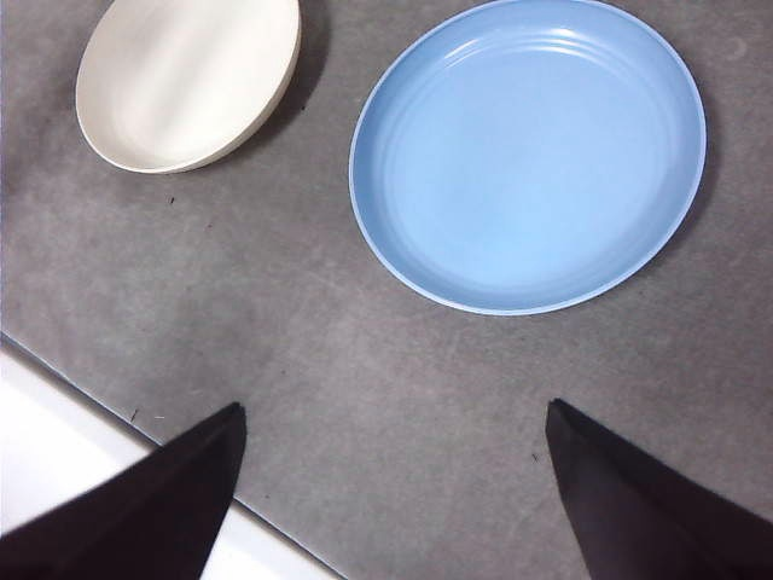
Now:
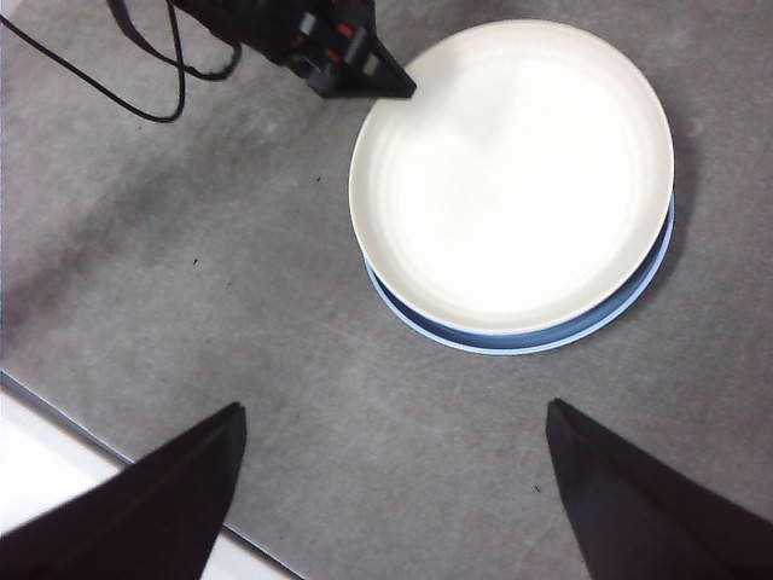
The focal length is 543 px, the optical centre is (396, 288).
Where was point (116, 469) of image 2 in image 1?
[100, 421]
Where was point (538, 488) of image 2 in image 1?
[535, 456]
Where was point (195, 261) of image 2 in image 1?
[172, 200]
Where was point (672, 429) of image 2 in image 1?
[684, 398]
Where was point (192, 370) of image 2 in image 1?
[173, 320]
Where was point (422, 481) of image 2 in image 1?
[413, 444]
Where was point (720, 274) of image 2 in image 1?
[752, 226]
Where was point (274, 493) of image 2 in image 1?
[261, 451]
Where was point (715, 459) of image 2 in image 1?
[729, 432]
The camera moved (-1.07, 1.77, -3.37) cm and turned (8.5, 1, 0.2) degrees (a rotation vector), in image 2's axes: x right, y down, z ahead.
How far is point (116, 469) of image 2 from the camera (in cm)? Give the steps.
Match in image 1: (100, 421)
Lens distortion: small
With the camera's turn undone = (100, 421) rotated by (-8.5, -1, -0.2) degrees = (73, 513)
Disparity in y = 513 - 469 = 44 px
Pixels from centre = 513 - 288 = 225 px
Depth = (focal length * move down - pixels from centre * move ahead) / disparity = (543 * 1.77 - 225 * (-3.37)) / 44 = (961.11 - (-758.25)) / 44 = 1719.36 / 44 = 39.1 cm
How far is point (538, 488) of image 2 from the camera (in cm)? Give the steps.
Match in image 1: (535, 456)
Lens distortion: small
With the camera's turn undone = (535, 456) rotated by (-8.5, -1, -0.2) degrees = (534, 548)
Disparity in y = 548 - 488 = 60 px
Pixels from centre = 548 - 288 = 260 px
Depth = (focal length * move down - pixels from centre * move ahead) / disparity = (543 * 1.77 - 260 * (-3.37)) / 60 = (961.11 - (-876.2)) / 60 = 1837.31 / 60 = 30.6 cm
